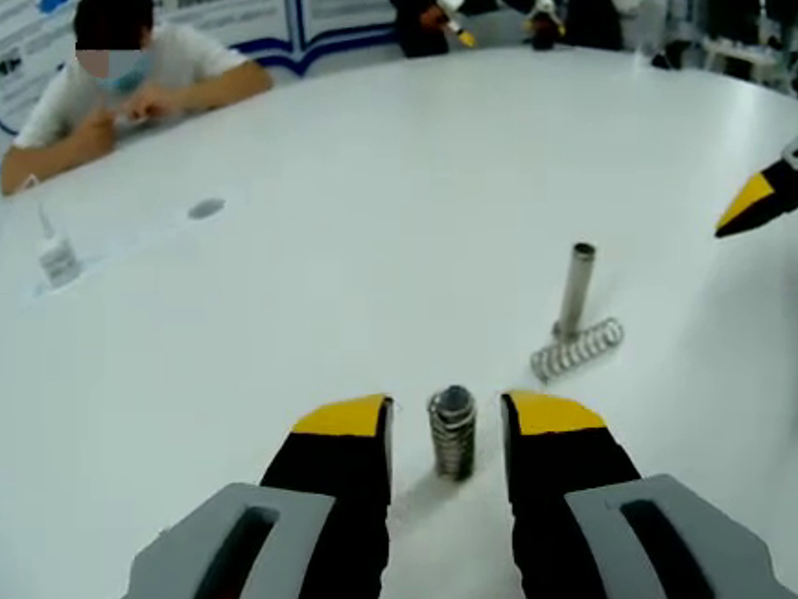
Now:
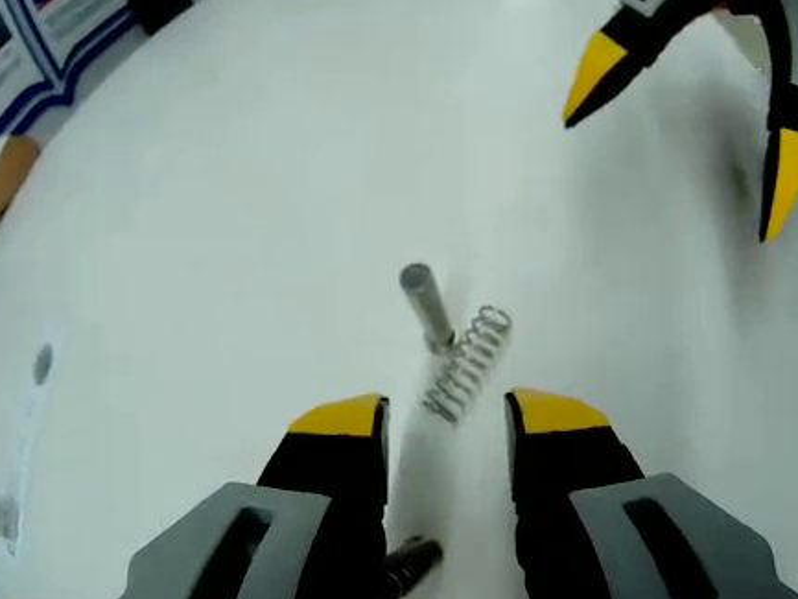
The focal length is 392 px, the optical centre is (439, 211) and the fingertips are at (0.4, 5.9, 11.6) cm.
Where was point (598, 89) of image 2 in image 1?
[745, 213]
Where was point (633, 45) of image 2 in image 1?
[779, 188]
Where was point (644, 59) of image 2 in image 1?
[786, 205]
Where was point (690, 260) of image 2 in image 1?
[774, 373]
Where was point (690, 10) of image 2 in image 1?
out of view
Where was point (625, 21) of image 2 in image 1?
[779, 169]
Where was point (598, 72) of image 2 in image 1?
[748, 201]
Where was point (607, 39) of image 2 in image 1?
[762, 179]
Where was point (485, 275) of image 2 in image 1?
[618, 306]
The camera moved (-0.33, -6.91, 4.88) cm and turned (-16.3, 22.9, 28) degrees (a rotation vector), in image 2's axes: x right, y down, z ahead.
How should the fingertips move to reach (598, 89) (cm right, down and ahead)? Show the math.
Match in image 1: (745, 213)
Lens distortion: too large to triangulate
Depth by eye ≈ 16.7 cm
Right of the camera ≈ 7.4 cm
Down from the camera ≈ -5.7 cm
Offset = (right, down, depth) - fingertips = (7.4, -5.7, 16.7) - (0.4, 5.9, 11.6) = (7.0, -11.6, 5.1) cm
Between the fingers? no
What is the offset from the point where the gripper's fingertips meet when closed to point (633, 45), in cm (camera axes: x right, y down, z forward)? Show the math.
Match in image 1: (779, 188)
Lens distortion: too large to triangulate
Depth by eye ≈ 15.5 cm
Right of the camera ≈ 9.0 cm
Down from the camera ≈ -7.8 cm
Offset = (right, down, depth) - fingertips = (9.0, -7.8, 15.5) - (0.4, 5.9, 11.6) = (8.6, -13.7, 3.9) cm
Between the fingers? no
